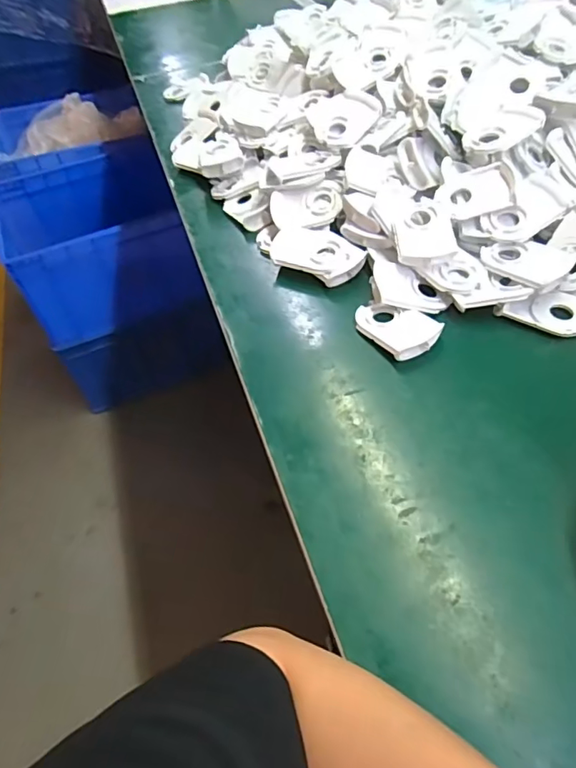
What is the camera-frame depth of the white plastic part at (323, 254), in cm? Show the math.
Opposite edges: (275, 234), (360, 271)
Real span across the line of sight ~ 10.1 cm
Span in the image = sqrt((360 - 275)**2 + (271 - 234)**2) = 93 px
Focal length ~ 510 px
Distance from the camera = focal length * real span / span in the image = 510 * 10.1 / 93 = 55.4 cm
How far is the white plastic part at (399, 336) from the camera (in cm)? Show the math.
Opposite edges: (356, 309), (431, 348)
Real span across the line of sight ~ 8.1 cm
Span in the image = sqrt((431 - 356)**2 + (348 - 309)**2) = 85 px
Distance from the camera = focal length * real span / span in the image = 510 * 8.1 / 85 = 48.6 cm
